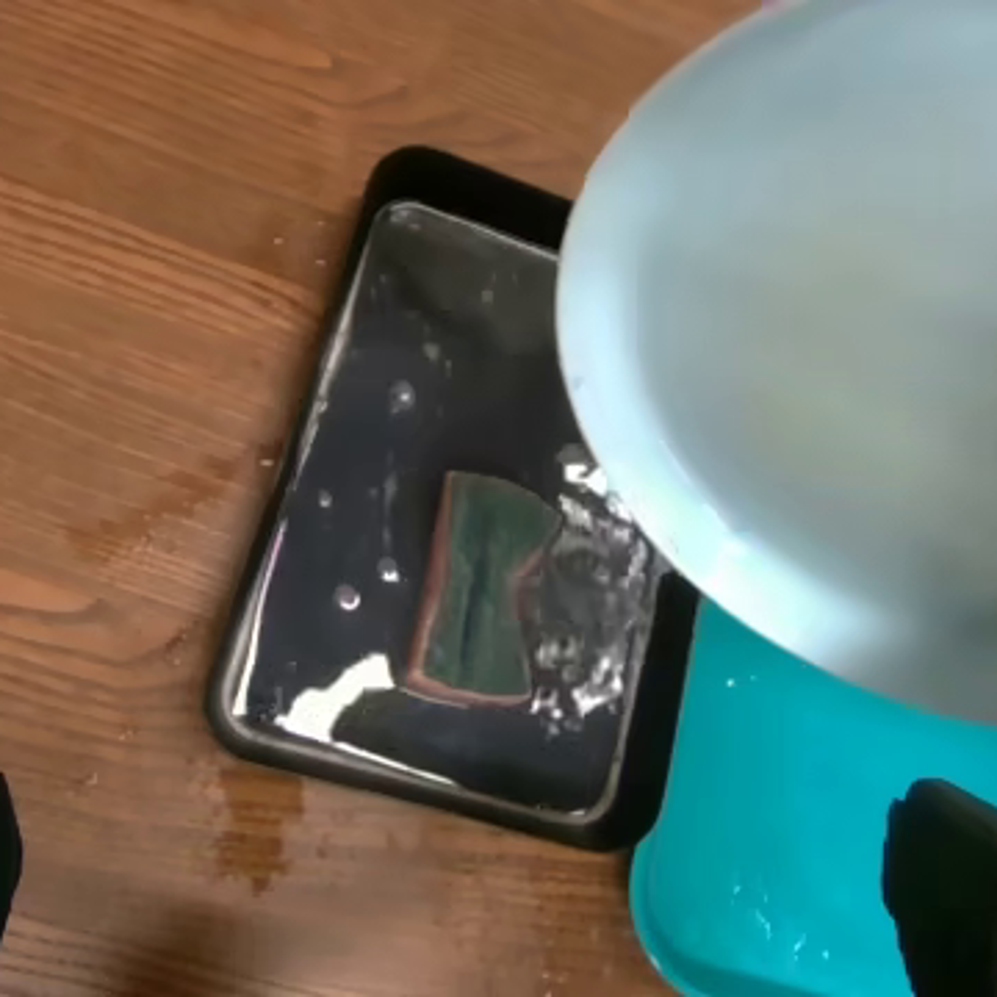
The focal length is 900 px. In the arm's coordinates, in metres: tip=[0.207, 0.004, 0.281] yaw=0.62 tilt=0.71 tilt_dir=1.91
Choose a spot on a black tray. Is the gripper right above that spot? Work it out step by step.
Black tray: pixel (436, 400)
Where the gripper would land: (288, 731)
Gap right in the image ≈ 0.058 m
Gap up in the image ≈ 0.145 m
Image right, in the arm's axes = (cos(yaw), sin(yaw)) = (cos(0.62), sin(0.62)) = (0.814, 0.581)
Image up, in the arm's axes = (-sin(yaw), cos(yaw)) = (-0.581, 0.814)
Move = gap right × image right + gap up × image up = 0.058 × (0.814, 0.581) + 0.145 × (-0.581, 0.814) = (-0.037, 0.152) m
Goal = tip + move = (0.207, 0.004) + (-0.037, 0.152) = (0.170, 0.156) m
Distance to move = √((-0.037)² + 0.152²) = 0.156 m
Lined up (within 0.02 m)? 0.156 ≥ 0.02, so no
